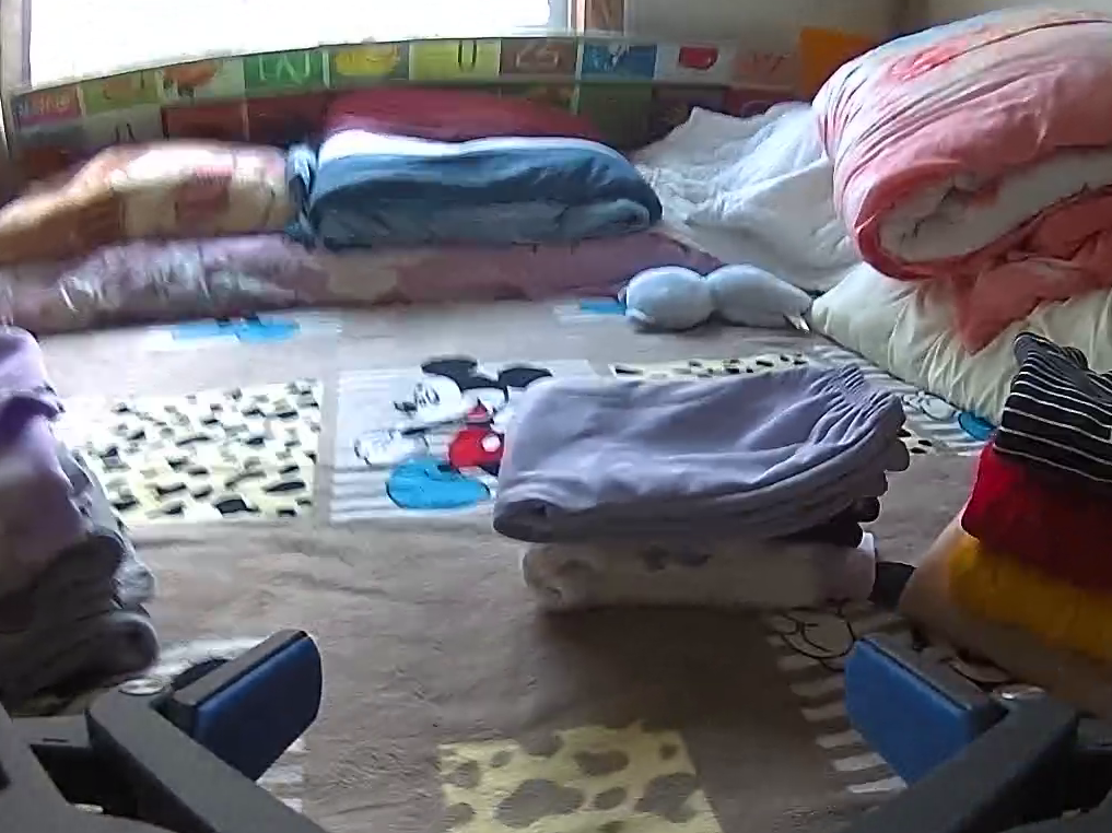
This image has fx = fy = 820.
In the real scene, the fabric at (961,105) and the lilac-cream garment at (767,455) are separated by 0.592 meters, point to point.
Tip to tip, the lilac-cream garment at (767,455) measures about 0.267 meters.
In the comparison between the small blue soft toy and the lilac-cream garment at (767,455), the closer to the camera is the lilac-cream garment.
